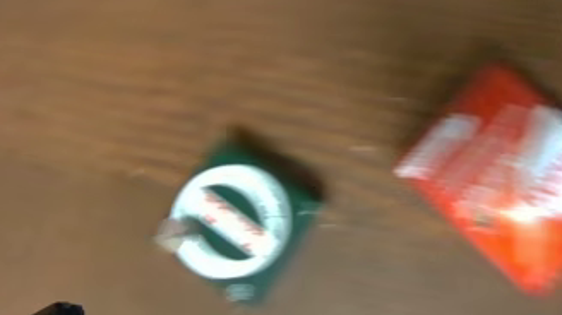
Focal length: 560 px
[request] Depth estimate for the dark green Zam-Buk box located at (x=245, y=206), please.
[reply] 28.1 centimetres
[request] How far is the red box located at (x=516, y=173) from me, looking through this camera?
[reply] 25.7 centimetres
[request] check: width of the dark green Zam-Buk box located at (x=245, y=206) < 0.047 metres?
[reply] nope
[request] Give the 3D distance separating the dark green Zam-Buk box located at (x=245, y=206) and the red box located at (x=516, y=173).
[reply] 13.2 centimetres
